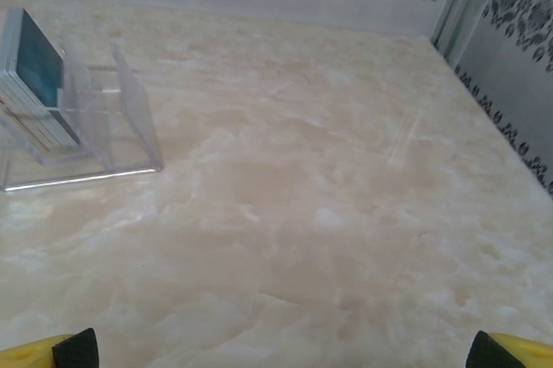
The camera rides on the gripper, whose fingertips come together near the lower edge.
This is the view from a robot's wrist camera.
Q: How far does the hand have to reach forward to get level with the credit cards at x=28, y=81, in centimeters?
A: about 14.8 centimeters
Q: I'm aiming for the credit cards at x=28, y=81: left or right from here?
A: left
